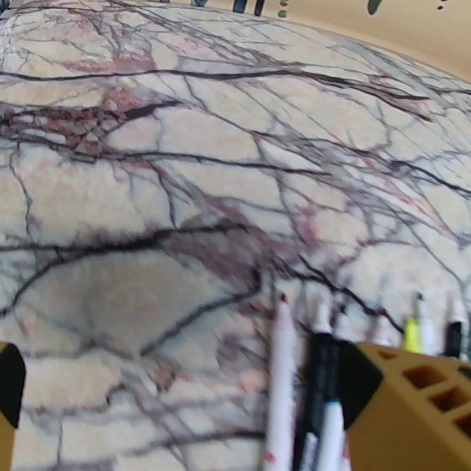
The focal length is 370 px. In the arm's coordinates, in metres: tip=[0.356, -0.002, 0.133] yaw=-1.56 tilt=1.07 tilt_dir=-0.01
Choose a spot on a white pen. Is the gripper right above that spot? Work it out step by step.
White pen: at (281, 391)
Spot straight below the gripper: (158, 383)
Offset right in the picture: about 0.071 m
Offset up in the picture: about -0.011 m
Picture right, in the arm's axes = (cos(yaw), sin(yaw)) = (cos(-1.56), sin(-1.56)) = (0.011, -1.000)
Picture up, in the arm's axes = (-sin(yaw), cos(yaw)) = (1.000, 0.011)
Move = offset right * picture right + offset up * picture up = 0.071 * (0.011, -1.000) + (-0.011) * (1.000, 0.011) = (-0.010, -0.071) m
New position = tip + move = (0.356, -0.002) + (-0.010, -0.071) = (0.346, -0.073) m
Distance to move = sqrt((-0.010)^2 + (-0.071)^2) = 0.072 m
Lined up (within 0.02 m)? 0.072 >= 0.02, so no
